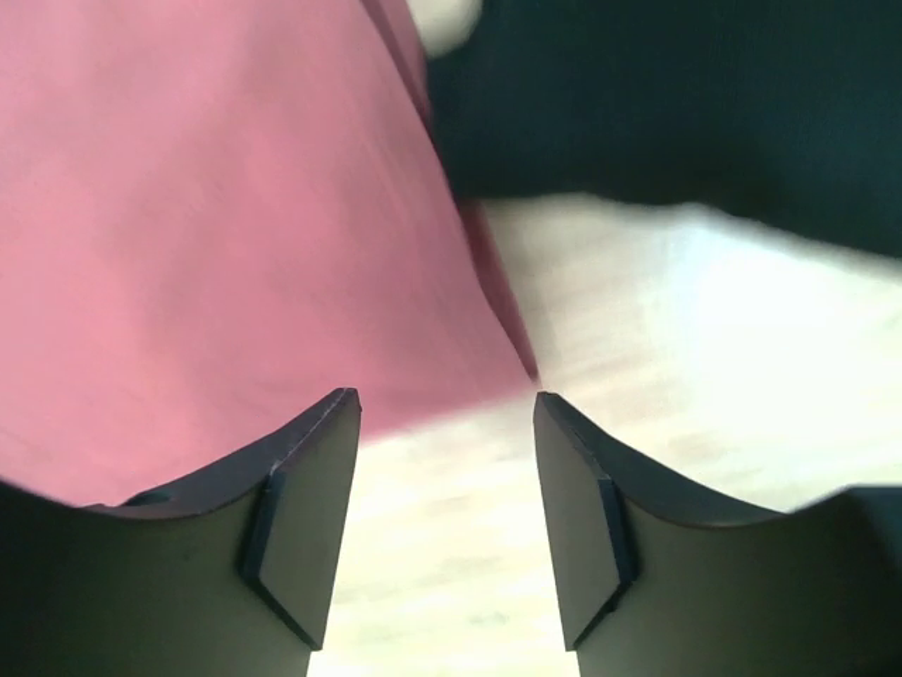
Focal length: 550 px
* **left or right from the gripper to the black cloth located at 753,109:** right
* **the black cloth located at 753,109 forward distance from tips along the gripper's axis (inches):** 1.5
